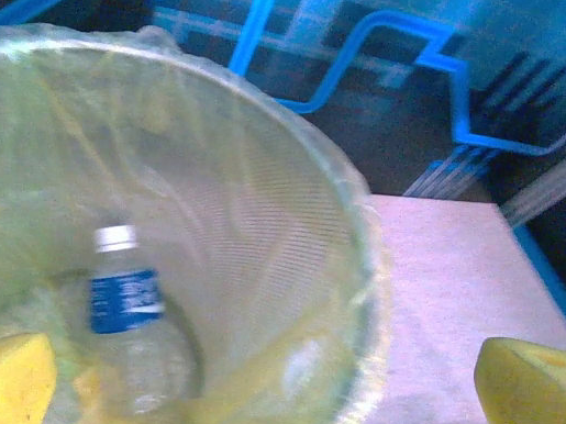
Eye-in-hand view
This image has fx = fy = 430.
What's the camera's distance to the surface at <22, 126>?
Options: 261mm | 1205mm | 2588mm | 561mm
261mm

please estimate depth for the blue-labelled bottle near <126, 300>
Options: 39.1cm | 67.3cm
39.1cm

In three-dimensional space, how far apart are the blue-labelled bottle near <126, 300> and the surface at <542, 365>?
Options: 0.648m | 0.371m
0.371m

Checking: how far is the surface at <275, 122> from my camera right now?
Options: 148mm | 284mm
284mm

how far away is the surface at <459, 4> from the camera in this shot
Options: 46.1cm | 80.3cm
46.1cm

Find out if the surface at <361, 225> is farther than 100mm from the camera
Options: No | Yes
Yes

